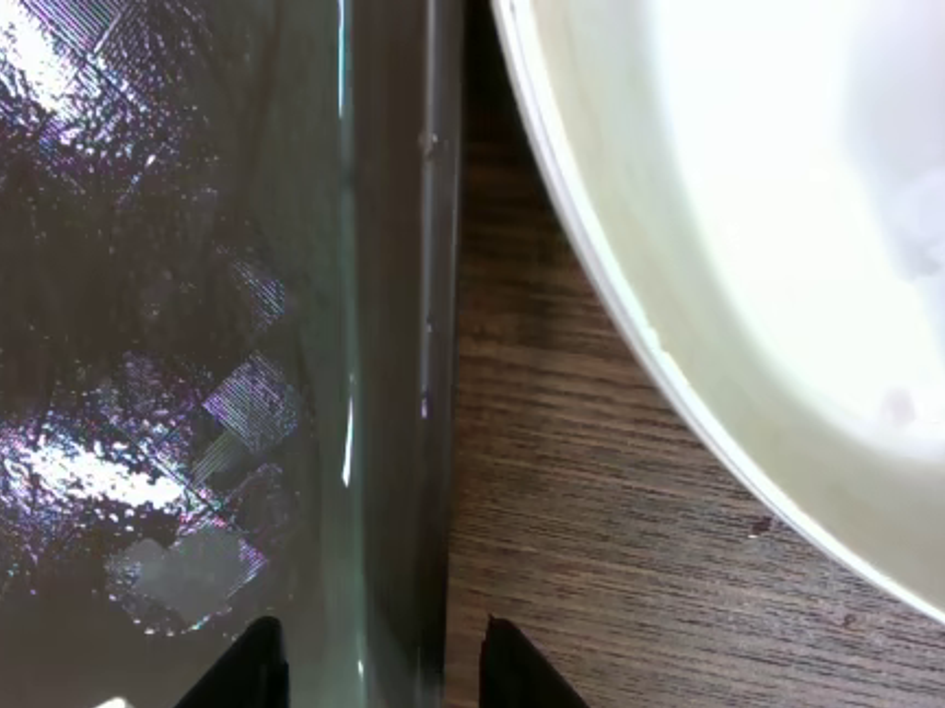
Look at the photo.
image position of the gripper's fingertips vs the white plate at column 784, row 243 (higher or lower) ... lower
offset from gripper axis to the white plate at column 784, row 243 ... 4.4 centimeters to the right, 5.4 centimeters up
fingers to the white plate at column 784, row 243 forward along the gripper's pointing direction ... 0.6 centimeters
